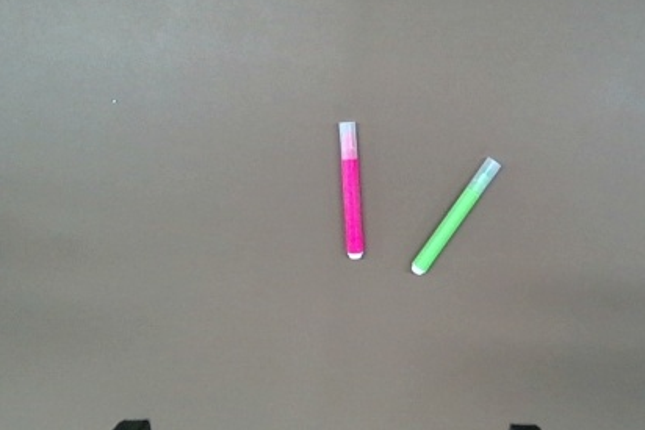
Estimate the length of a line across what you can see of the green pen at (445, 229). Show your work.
Actual size ≈ 13.2 cm
Opposite edges: (415, 272), (494, 161)
Apparent size = √((494 − 415)² + (272 − 161)²) = 136 px
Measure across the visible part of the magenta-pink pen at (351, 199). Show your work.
Actual size ≈ 13.1 cm
Opposite edges: (346, 122), (355, 258)
Apparent size = √((355 − 346)² + (258 − 122)²) = 136 px
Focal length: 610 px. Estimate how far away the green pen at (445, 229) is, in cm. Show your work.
Distance = focal length × actual size ÷ apparent size = 610 × 13.2 ÷ 136 = 59.2 cm
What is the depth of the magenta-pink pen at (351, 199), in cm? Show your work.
Distance = focal length × actual size ÷ apparent size = 610 × 13.1 ÷ 136 = 58.8 cm
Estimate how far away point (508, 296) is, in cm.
60.7
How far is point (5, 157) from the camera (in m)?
0.594
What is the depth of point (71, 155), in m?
0.593
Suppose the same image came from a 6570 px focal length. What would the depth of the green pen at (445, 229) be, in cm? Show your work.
Distance = focal length × actual size ÷ apparent size = 6570 × 13.2 ÷ 136 = 637.7 cm
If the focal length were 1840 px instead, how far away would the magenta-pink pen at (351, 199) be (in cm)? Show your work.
Distance = focal length × actual size ÷ apparent size = 1840 × 13.1 ÷ 136 = 177.2 cm
